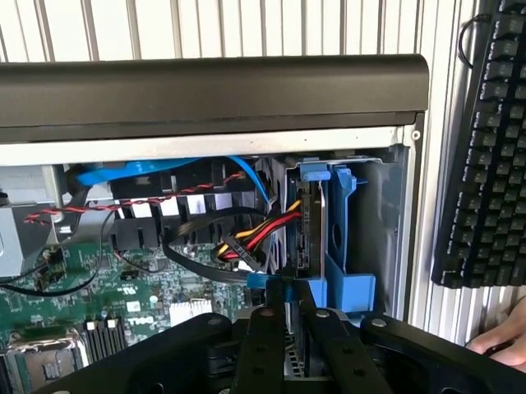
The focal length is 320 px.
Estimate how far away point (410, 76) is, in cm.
16.8
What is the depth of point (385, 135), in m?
0.174
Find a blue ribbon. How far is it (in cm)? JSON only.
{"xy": [138, 170], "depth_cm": 17.4}
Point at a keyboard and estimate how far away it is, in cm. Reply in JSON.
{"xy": [484, 148], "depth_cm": 33.4}
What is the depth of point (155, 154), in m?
0.165
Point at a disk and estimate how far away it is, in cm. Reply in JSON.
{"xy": [306, 230], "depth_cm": 20.2}
